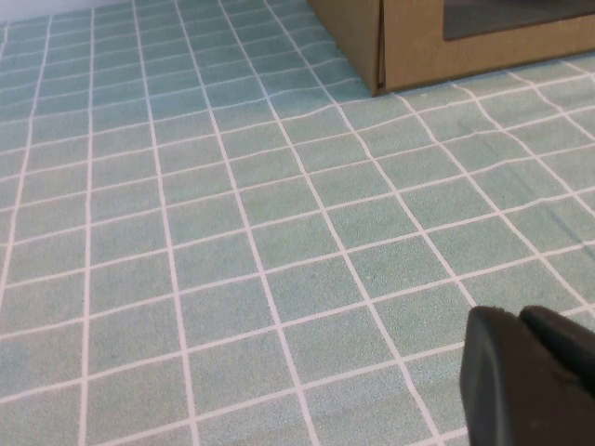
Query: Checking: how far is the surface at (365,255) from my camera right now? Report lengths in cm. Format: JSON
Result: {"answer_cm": 31.0}
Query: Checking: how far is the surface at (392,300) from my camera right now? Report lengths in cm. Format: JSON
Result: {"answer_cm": 28.5}
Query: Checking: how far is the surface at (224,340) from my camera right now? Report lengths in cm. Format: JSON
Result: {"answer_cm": 27.5}
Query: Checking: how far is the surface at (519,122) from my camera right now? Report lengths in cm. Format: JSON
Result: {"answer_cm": 39.4}
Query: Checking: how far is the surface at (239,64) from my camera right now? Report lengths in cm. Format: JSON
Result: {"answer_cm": 50.5}
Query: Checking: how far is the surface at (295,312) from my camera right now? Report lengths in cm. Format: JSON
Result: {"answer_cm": 28.5}
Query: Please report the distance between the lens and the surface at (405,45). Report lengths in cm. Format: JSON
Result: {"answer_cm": 40.7}
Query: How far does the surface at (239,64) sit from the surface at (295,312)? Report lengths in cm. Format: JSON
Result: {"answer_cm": 29.5}
